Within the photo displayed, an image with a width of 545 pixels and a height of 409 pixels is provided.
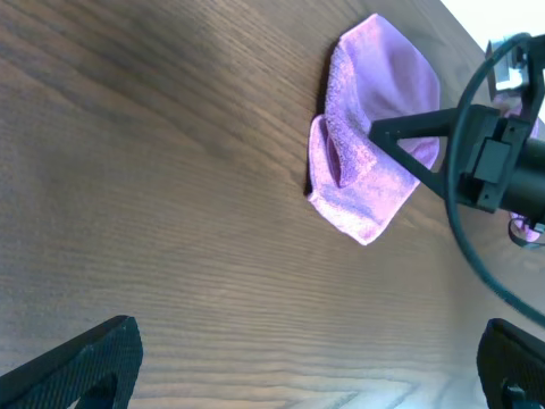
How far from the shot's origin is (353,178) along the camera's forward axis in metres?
0.346

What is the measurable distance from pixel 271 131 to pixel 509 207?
0.192 metres

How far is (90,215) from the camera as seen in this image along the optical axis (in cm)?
22.9

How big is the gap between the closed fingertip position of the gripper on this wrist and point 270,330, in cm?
21.7

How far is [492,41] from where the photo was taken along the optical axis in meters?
0.256

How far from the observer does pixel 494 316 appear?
56.1 cm

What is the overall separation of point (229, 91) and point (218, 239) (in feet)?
0.378

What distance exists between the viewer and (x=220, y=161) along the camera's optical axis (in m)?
0.284

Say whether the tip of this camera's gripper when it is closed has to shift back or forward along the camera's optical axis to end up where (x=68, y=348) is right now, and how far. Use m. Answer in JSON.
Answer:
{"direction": "back", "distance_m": 0.017}

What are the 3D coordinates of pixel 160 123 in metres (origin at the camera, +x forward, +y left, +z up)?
(0.258, 0.075, 0.055)

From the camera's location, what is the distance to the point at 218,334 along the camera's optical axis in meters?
0.273

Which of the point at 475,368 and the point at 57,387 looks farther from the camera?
the point at 475,368

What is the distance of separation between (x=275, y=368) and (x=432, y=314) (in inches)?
9.72

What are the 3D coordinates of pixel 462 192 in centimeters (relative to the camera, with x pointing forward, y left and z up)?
(24.3, -13.1, 0.8)

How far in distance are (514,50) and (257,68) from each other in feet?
0.638

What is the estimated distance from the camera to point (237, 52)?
11.82 inches

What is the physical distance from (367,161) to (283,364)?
19.6 centimetres

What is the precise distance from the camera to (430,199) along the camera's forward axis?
464 millimetres

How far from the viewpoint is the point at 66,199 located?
22.2 centimetres

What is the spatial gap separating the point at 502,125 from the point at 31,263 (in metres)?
0.290

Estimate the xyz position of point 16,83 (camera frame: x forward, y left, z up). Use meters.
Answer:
(0.212, 0.138, 0.066)

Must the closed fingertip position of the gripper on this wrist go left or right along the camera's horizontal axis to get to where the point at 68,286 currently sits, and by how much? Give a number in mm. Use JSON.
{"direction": "left", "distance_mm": 123}

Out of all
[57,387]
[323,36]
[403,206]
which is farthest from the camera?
[403,206]

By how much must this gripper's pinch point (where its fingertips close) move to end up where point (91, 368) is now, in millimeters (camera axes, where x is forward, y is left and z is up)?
(-15, 45, 0)

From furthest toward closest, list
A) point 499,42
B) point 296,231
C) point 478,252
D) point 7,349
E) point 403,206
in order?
point 478,252, point 403,206, point 296,231, point 499,42, point 7,349
